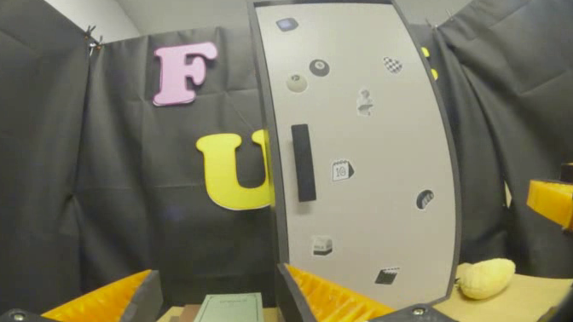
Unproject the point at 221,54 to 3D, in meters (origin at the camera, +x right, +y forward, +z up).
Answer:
(-0.282, 1.133, 0.558)

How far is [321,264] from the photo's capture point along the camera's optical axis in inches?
18.56

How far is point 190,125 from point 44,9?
0.92m

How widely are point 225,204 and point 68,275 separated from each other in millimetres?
701

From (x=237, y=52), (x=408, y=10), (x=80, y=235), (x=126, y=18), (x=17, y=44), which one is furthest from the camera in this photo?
(x=408, y=10)

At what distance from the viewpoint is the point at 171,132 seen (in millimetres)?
998

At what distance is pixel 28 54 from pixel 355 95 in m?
1.12

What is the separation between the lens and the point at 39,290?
52.7 centimetres

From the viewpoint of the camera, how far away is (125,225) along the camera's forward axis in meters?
0.88

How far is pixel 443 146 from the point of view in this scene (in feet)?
1.75

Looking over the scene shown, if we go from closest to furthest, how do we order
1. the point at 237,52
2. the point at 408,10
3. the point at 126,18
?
the point at 237,52, the point at 126,18, the point at 408,10

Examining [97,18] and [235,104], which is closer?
[235,104]

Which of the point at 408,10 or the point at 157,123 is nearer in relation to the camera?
the point at 157,123

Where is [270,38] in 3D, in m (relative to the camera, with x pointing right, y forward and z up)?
(-0.023, 0.551, 0.307)

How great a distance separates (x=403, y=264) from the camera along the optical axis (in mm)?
481

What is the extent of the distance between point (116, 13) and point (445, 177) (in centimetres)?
287.2

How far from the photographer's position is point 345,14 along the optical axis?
0.59 meters

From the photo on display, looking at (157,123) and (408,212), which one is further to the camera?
(157,123)

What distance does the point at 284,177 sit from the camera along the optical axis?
0.49 m

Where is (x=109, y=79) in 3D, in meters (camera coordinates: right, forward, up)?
(-0.795, 0.997, 0.419)

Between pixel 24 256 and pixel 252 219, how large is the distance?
0.82m

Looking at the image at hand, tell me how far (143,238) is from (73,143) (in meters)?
0.53

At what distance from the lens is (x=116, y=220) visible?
34.32 inches
